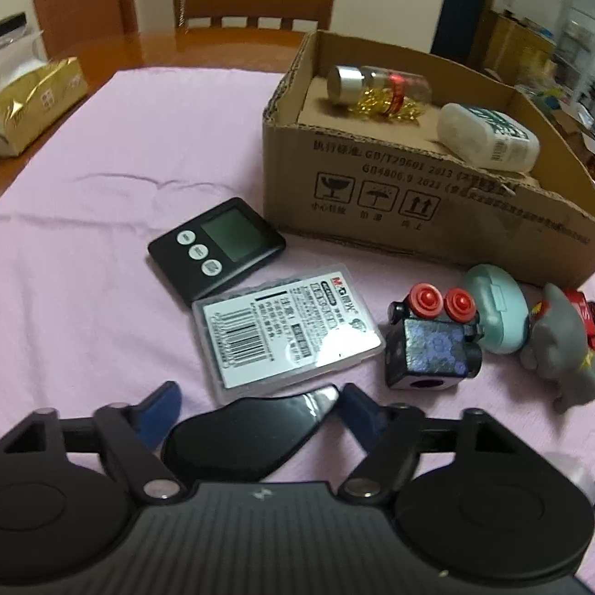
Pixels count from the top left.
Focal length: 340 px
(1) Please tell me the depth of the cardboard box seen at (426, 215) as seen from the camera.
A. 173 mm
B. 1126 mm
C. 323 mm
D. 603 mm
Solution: A
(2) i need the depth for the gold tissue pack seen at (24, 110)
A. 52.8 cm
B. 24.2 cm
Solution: B
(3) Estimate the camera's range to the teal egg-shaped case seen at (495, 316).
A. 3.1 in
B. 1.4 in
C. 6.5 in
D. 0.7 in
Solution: C
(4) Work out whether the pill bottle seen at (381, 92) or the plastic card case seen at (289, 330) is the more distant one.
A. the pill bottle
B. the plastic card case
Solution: A
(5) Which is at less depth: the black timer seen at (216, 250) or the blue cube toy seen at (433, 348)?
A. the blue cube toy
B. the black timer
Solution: A
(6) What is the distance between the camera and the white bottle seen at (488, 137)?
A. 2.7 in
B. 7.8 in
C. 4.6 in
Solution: B
